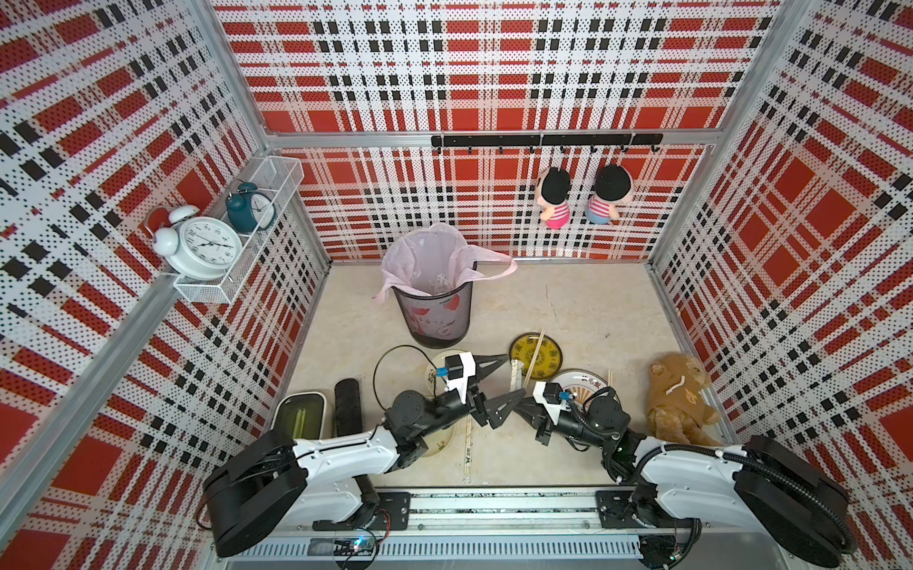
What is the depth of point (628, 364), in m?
0.979
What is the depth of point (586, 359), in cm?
98.7
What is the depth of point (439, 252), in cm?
97.0
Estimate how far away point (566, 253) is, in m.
1.279
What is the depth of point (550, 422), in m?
0.674
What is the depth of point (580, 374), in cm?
93.8
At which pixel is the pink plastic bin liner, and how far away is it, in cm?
(436, 258), 96.0 cm
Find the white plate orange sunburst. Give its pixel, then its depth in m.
(580, 383), 0.934 m
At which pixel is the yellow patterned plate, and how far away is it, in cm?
(548, 362), 98.3 cm
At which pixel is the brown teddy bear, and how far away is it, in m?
(677, 411), 0.796 m
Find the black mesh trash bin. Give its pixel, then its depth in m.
(434, 320), 0.888 m
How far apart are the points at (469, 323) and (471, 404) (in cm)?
46.1
